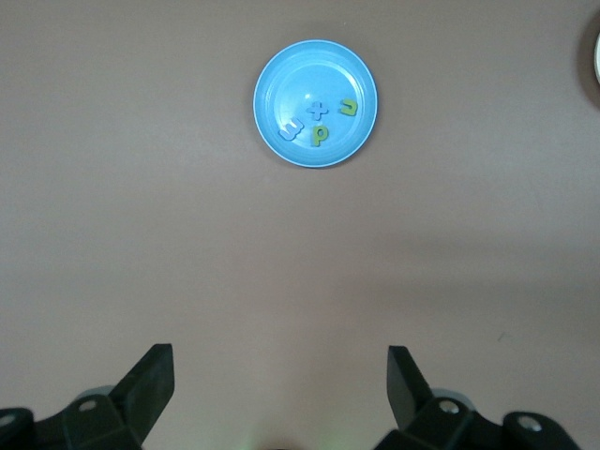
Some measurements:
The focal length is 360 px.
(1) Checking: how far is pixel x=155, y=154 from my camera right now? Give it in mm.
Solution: 628
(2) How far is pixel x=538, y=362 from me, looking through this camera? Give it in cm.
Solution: 64.3
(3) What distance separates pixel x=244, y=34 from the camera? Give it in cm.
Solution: 59.8
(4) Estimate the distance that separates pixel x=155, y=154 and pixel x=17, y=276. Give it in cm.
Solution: 35.0
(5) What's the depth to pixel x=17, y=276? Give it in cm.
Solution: 66.5
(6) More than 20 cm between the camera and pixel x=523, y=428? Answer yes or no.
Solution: No.
